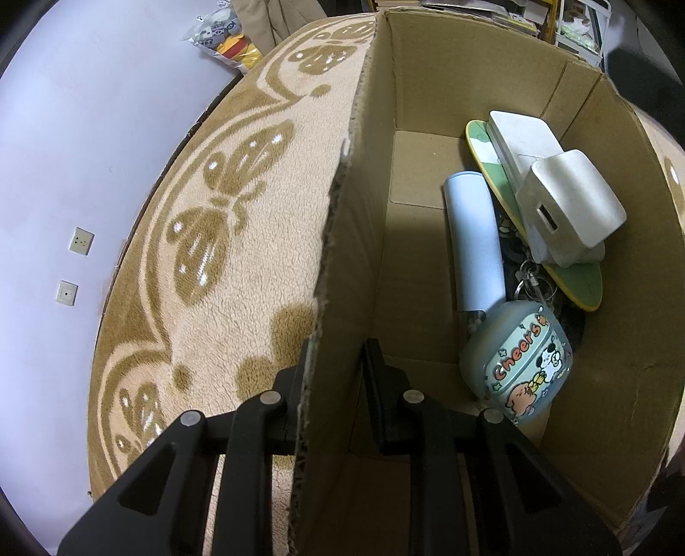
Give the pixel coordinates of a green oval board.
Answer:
(577, 282)

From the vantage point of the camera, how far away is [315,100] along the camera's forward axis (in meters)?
0.228

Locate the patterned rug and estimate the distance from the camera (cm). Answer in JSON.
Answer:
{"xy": [223, 239], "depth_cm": 21.0}

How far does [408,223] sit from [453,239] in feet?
0.109

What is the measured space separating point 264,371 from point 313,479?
11.3cm

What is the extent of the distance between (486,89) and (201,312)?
0.878ft

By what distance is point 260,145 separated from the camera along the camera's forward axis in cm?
23.1

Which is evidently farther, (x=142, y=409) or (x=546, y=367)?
(x=142, y=409)

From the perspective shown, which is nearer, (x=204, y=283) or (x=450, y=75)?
(x=450, y=75)

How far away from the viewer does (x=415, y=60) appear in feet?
0.365

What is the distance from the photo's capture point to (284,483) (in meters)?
0.146

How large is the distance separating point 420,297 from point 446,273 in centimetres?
2.2

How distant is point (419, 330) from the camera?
0.148m

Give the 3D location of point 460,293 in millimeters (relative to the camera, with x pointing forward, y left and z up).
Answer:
(136, -67, -8)

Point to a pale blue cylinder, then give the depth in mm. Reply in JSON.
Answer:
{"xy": [471, 239], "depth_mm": 130}

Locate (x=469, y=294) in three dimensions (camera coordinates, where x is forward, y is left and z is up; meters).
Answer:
(0.129, -0.069, -0.008)

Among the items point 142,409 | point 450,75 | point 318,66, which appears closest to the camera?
point 450,75

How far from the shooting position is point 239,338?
0.589ft

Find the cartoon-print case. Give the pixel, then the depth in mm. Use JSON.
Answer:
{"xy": [522, 367], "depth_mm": 89}

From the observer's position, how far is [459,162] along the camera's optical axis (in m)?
0.165

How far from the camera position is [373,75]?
0.076 m

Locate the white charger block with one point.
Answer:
(569,205)

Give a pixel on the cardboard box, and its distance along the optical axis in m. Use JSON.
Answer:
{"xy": [428, 86], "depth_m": 0.130}
